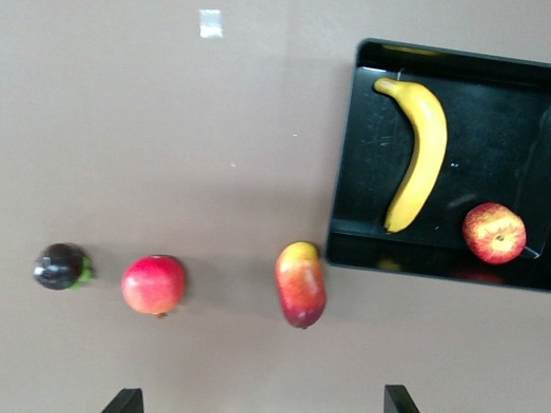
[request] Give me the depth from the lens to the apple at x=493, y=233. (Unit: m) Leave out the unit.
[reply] 0.489
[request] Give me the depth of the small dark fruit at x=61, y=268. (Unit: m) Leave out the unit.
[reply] 0.536
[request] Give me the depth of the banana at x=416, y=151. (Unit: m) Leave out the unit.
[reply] 0.499
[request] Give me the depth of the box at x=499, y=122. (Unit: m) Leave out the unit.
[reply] 0.512
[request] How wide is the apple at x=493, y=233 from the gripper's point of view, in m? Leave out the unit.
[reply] 0.078
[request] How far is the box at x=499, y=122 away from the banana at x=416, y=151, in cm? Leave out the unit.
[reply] 11.7
